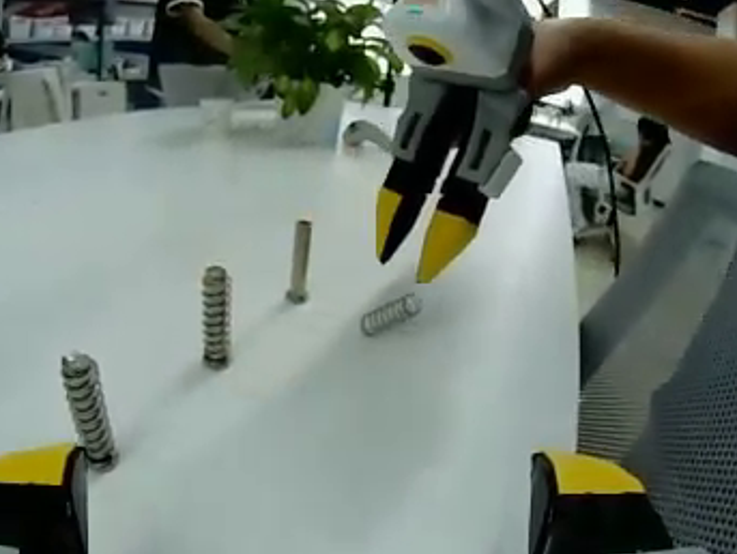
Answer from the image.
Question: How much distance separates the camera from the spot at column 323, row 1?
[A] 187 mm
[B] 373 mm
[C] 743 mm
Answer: [C] 743 mm

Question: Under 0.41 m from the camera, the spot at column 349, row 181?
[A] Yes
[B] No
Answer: [B] No

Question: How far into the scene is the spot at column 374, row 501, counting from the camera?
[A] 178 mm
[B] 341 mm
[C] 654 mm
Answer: [A] 178 mm

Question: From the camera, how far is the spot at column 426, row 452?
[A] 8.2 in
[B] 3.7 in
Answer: [A] 8.2 in

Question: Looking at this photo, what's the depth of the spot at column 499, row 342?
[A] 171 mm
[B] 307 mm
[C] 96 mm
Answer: [B] 307 mm

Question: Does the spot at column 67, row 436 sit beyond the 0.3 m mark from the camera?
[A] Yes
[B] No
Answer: [B] No

